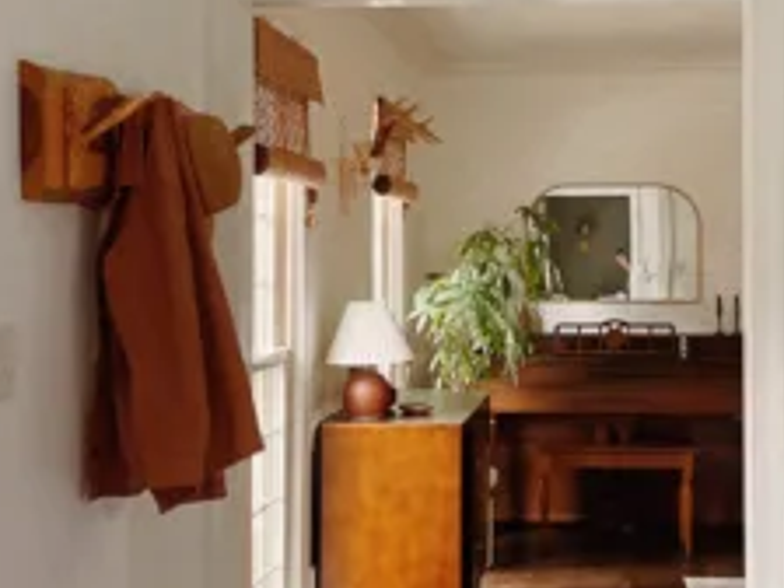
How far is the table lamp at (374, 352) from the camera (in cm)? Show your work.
Opposite edges: (368, 299), (368, 420)
Actual size ≈ 38.8 cm
Apparent size = 420 - 299 = 121 px
Focal length ≈ 1380 px
Depth = focal length · actual size / apparent size = 1380 · 38.8 / 121 = 442.5 cm
